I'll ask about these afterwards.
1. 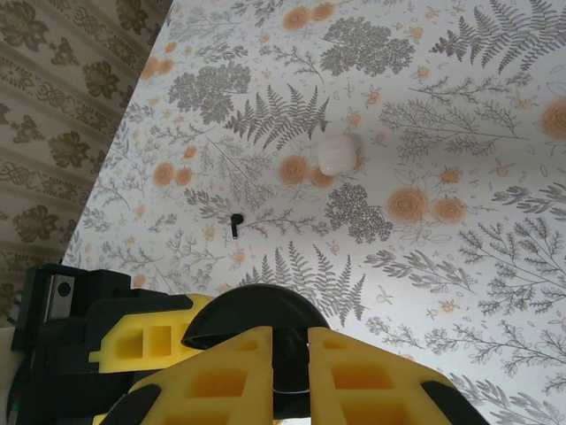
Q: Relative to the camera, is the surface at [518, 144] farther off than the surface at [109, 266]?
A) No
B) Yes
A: A) No
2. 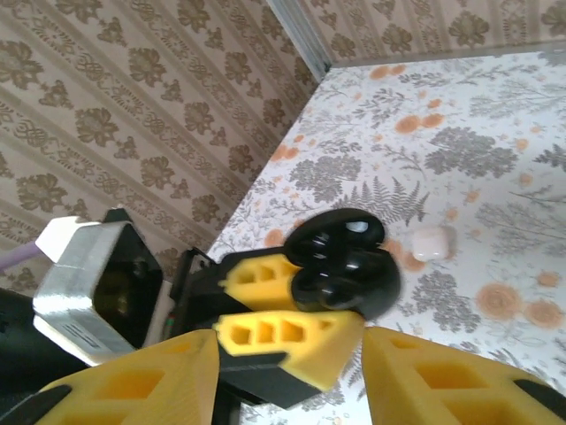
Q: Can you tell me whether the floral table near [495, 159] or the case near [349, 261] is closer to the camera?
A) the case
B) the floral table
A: A) the case
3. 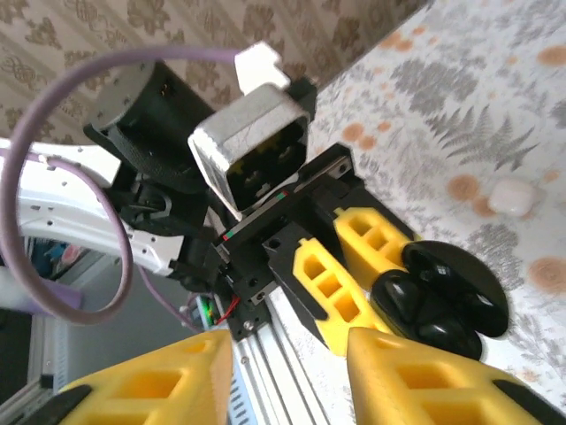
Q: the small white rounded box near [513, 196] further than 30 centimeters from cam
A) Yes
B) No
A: A) Yes
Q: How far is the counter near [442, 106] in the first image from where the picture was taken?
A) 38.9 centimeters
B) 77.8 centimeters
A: A) 38.9 centimeters
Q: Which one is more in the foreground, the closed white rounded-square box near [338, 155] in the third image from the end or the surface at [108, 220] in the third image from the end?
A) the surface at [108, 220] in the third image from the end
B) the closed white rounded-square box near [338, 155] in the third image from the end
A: B) the closed white rounded-square box near [338, 155] in the third image from the end
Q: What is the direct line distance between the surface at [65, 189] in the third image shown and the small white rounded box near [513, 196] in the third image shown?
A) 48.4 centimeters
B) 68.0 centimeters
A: A) 48.4 centimeters
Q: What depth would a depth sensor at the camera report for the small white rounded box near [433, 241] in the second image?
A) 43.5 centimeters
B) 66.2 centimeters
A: A) 43.5 centimeters
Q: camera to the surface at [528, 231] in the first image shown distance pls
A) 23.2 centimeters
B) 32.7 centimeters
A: B) 32.7 centimeters
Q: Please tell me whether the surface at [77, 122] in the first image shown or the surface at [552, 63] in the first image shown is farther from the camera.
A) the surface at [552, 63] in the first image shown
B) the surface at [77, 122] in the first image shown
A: B) the surface at [77, 122] in the first image shown
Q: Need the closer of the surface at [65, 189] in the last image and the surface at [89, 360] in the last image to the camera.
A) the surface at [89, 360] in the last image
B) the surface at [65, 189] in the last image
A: B) the surface at [65, 189] in the last image
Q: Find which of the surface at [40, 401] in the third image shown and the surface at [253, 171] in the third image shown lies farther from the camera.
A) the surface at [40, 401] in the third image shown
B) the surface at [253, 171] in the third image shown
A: A) the surface at [40, 401] in the third image shown
